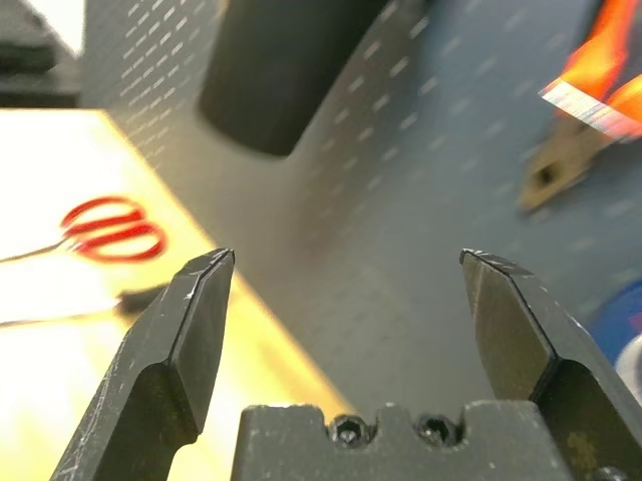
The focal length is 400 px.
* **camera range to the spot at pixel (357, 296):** 31.3 cm.
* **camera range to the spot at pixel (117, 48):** 48.4 cm.
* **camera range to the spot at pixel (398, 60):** 25.2 cm.
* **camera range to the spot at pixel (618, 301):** 19.0 cm.
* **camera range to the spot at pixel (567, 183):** 19.4 cm.
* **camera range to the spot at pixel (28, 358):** 27.8 cm.
